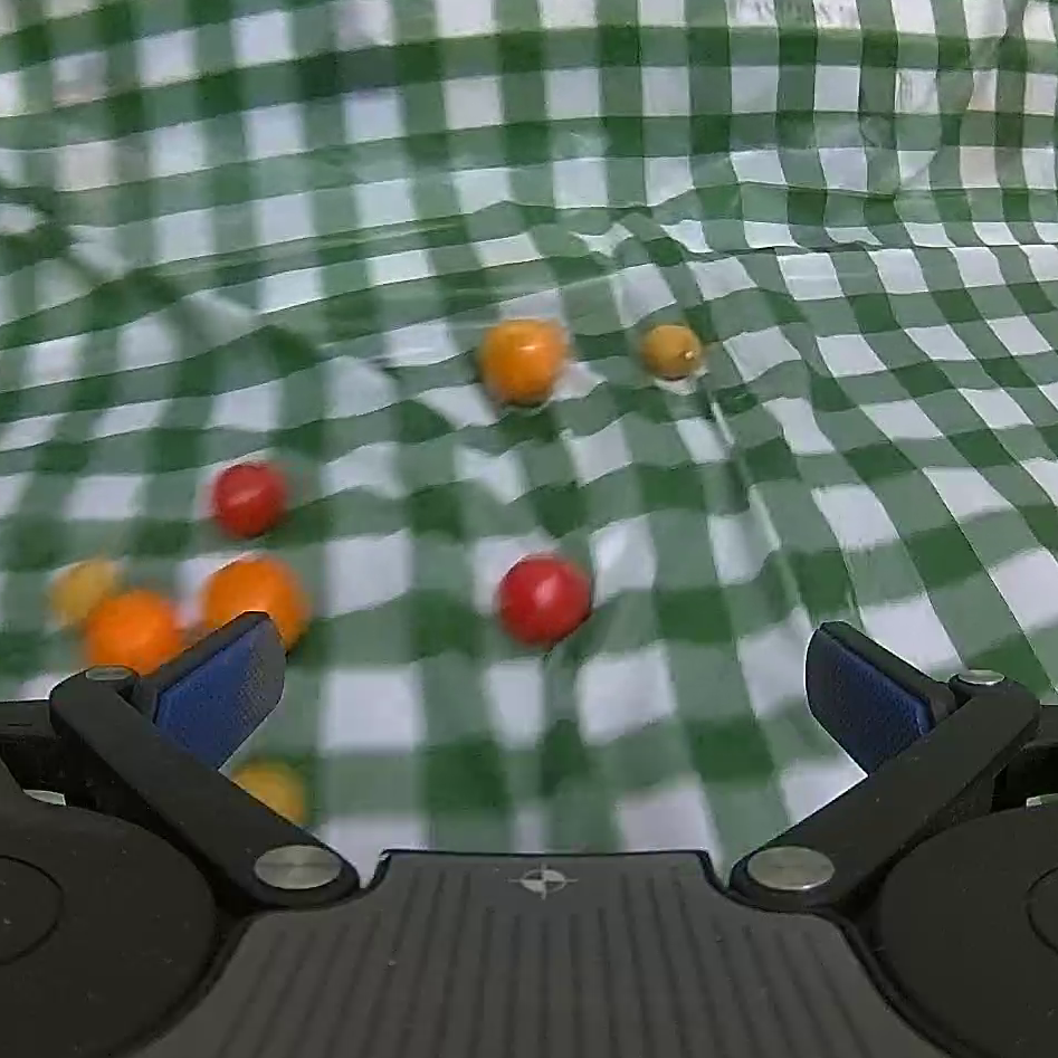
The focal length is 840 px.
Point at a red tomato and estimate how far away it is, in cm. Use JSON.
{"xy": [543, 596], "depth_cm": 27.8}
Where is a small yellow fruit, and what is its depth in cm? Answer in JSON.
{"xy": [283, 787], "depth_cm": 22.2}
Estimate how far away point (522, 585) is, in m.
0.282
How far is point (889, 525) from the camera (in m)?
0.314
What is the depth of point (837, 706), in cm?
11.7
